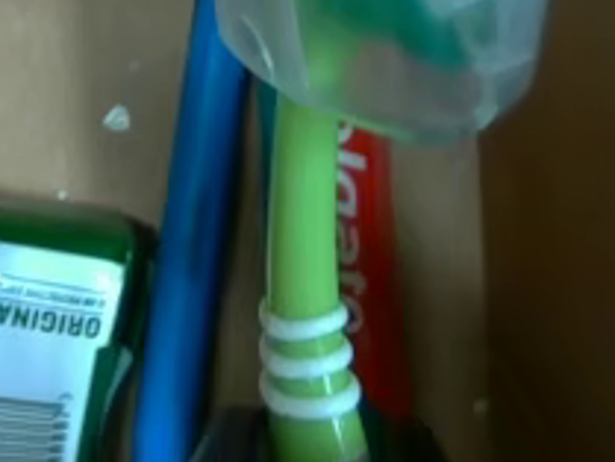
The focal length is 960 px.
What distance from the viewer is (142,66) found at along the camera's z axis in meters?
0.166

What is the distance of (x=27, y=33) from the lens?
0.163 metres

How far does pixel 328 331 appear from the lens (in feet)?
0.298

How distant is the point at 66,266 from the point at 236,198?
0.104 feet

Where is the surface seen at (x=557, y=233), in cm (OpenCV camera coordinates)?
(3.7, 0.0, 14.2)

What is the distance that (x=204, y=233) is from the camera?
0.157m

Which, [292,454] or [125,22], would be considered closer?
[292,454]

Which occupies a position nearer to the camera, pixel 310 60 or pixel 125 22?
pixel 310 60

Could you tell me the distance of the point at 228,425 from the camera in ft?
0.295

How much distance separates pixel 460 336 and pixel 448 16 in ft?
0.389

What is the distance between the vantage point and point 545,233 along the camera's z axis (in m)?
0.147

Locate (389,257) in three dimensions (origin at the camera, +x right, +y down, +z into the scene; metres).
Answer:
(0.015, 0.004, 0.172)

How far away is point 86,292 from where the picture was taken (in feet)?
0.475

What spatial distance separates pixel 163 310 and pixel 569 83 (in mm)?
73

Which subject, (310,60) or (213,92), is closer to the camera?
(310,60)

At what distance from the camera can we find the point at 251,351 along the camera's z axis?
0.173 meters

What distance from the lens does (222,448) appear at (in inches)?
3.33

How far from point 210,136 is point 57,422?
0.049 m

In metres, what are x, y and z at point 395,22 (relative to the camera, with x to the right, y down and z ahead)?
(0.007, -0.016, 0.070)

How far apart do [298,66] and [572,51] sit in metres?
0.064

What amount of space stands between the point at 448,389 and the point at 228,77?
0.073 meters
